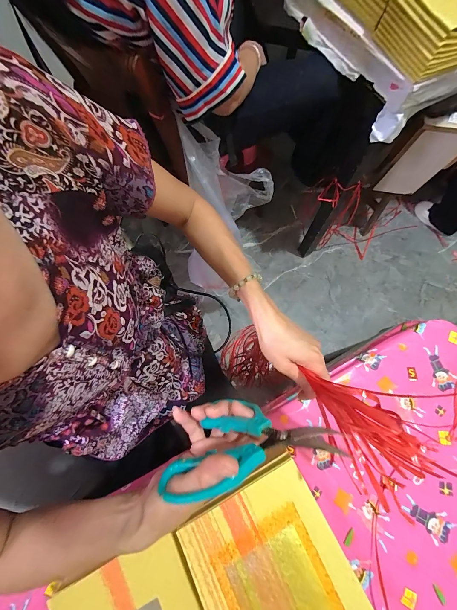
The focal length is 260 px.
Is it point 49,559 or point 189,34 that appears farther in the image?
point 189,34

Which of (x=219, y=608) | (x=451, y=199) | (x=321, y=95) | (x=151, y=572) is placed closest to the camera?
(x=219, y=608)

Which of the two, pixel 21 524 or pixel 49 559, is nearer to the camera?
pixel 49 559

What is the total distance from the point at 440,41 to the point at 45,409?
2.723 ft

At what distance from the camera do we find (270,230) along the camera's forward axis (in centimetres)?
138.8

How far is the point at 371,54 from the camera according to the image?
560mm

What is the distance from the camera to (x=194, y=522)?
0.303 meters

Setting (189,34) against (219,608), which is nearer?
(219,608)

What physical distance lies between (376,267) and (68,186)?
1383 mm

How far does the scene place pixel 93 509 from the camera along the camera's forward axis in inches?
10.48

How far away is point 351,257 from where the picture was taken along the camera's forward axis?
129.9 cm

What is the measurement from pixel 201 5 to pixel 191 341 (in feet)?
1.814

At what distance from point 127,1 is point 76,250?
1.270 feet

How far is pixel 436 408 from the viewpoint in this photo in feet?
1.419

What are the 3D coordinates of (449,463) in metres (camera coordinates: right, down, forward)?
(0.354, 0.253, 0.411)

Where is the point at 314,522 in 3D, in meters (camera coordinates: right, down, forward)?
(0.102, 0.258, 0.305)

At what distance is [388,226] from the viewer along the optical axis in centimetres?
133.4

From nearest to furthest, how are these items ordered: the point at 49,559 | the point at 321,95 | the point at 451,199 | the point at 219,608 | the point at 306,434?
the point at 306,434 < the point at 49,559 < the point at 219,608 < the point at 321,95 < the point at 451,199

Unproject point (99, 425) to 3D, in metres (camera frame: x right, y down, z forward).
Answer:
(-0.252, 0.234, 0.501)

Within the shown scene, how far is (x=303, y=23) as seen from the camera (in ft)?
2.142

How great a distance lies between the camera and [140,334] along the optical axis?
0.388 metres

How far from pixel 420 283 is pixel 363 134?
0.900 metres

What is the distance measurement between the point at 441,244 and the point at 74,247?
1.638 m
